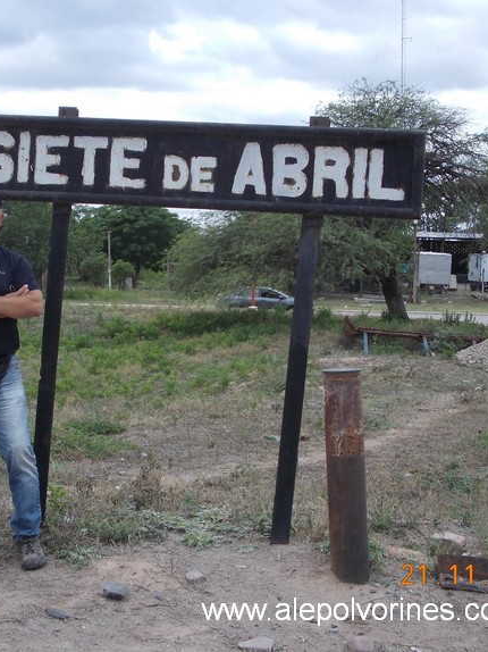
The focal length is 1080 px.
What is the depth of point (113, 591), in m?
4.626
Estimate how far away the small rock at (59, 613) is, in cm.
441.7
